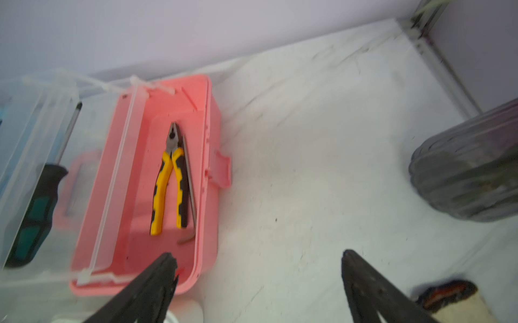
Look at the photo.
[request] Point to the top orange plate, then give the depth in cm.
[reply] I'd need a view that shows the top orange plate, and this one doesn't.
[request] Find the pink box. Give the pixel, then the depth in cm.
[reply] column 140, row 224, 28.5 cm
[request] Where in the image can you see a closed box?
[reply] I don't see a closed box.
